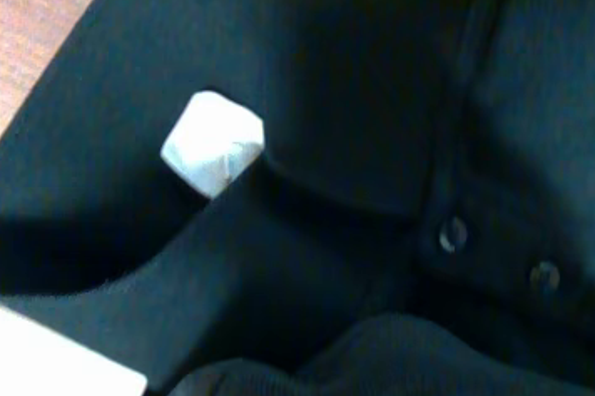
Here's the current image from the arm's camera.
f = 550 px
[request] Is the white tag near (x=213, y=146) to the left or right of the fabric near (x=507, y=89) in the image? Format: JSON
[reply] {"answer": "left"}
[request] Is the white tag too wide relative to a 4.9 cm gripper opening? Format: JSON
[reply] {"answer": false}
